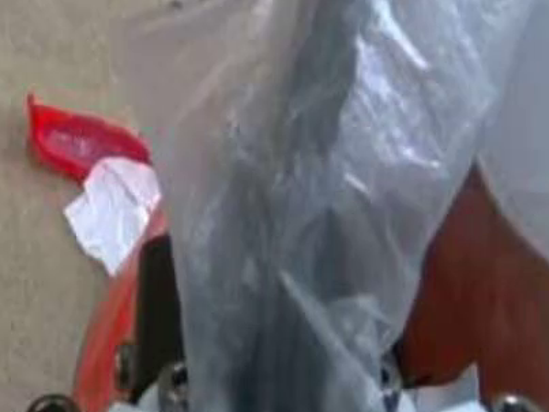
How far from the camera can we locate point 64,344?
1.420 feet

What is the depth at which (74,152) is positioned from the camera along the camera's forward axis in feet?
1.568

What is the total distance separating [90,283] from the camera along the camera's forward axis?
460 mm

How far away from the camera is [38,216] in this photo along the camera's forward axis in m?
0.457

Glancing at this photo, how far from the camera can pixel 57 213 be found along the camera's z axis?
466mm

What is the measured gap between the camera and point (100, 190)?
48.3 cm

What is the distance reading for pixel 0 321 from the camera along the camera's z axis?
41.4 centimetres

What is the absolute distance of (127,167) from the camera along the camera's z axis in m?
0.495
